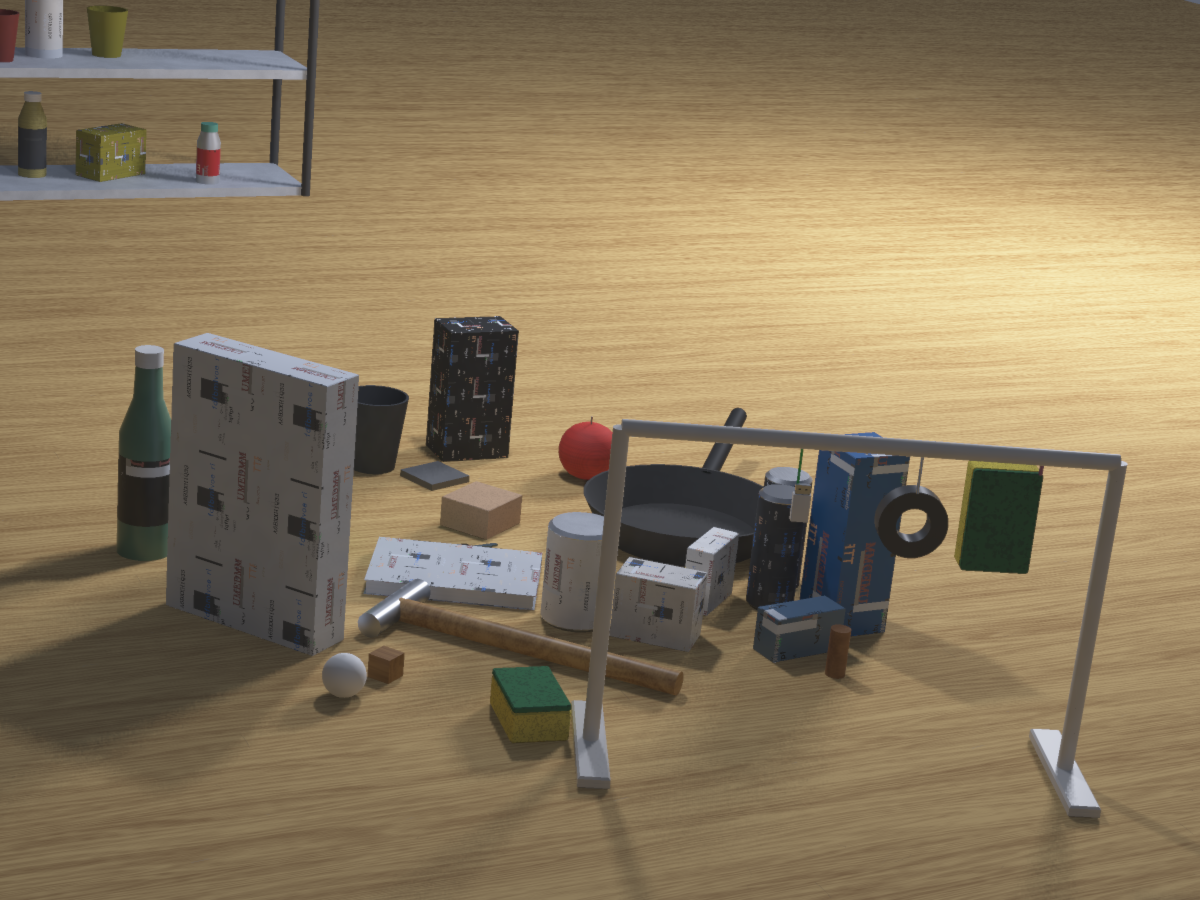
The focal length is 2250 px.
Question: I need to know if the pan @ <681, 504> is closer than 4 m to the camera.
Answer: yes

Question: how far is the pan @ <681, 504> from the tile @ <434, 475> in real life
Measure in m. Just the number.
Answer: 0.30

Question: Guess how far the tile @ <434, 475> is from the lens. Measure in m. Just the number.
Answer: 2.75

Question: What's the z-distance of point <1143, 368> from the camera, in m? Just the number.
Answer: 3.52

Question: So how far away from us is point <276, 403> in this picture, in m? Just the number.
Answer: 2.20

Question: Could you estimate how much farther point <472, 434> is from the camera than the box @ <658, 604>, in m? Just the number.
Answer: 0.49

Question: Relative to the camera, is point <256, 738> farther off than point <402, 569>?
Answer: no

